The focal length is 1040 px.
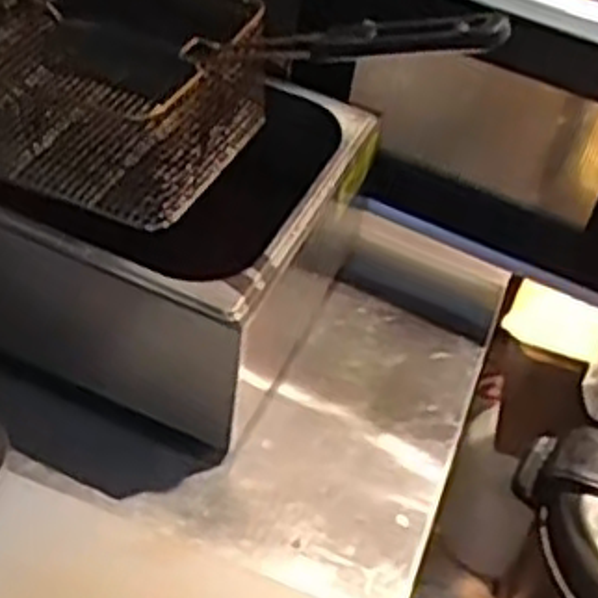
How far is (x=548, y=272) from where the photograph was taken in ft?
2.963

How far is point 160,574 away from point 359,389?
24.0 cm

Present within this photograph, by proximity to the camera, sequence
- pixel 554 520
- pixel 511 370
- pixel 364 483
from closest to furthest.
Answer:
pixel 364 483 → pixel 554 520 → pixel 511 370

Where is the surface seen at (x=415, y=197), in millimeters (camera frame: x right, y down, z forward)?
(100, -88, 907)

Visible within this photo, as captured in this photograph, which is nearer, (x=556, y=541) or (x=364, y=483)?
(x=364, y=483)

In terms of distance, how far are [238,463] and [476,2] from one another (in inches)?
15.24

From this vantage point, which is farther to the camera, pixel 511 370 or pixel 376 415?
pixel 511 370

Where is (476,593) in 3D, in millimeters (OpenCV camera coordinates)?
(230, 383, 1390)

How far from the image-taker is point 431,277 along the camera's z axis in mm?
982

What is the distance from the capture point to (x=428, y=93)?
1000mm

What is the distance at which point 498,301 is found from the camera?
0.977 m

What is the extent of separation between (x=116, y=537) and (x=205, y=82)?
1.039ft

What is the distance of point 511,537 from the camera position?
1.397 metres

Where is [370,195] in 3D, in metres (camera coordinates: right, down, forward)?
(0.063, -0.091, 0.923)

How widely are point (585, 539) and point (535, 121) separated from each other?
1.271 feet

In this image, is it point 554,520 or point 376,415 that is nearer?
point 376,415

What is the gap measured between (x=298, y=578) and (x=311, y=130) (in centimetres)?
35.1

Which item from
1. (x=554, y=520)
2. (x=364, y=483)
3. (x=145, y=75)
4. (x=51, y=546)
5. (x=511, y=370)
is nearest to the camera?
(x=51, y=546)

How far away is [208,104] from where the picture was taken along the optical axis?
2.380 feet

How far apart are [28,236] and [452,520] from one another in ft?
2.827

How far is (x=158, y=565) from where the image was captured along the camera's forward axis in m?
0.707

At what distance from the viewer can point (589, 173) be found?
104.9 centimetres

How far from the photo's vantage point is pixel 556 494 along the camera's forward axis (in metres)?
0.969
